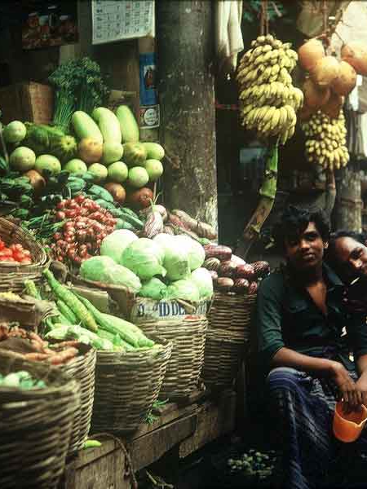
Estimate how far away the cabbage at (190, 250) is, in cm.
423.8
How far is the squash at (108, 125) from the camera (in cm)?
499.6
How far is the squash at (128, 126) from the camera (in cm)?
516.0
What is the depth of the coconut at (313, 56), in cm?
605.5
